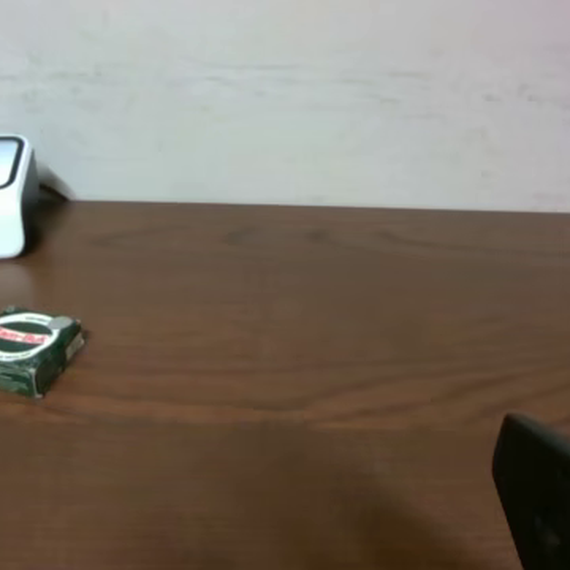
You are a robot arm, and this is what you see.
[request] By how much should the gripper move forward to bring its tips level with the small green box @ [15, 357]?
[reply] 20.6 cm
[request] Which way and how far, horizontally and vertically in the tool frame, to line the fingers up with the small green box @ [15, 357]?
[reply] 13.5 cm left, then 10.8 cm down
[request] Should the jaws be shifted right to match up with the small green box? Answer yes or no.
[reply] No
